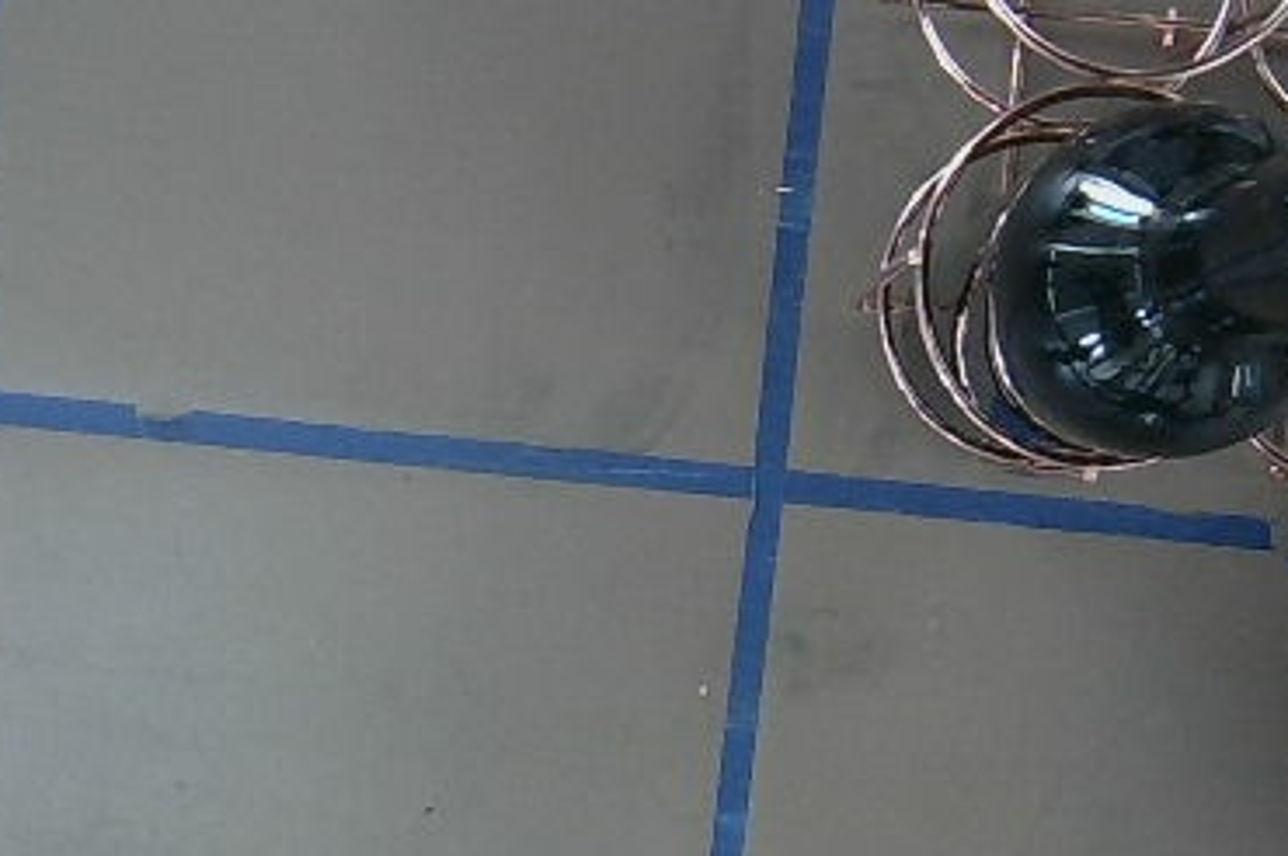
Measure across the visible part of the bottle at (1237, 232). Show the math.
Real span ≈ 6.3 cm
Edges: (1237, 116), (1237, 440)
Apparent span = 440 - 116 = 324 px
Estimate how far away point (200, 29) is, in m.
0.47
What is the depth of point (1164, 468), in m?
0.49
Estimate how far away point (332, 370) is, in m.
0.48
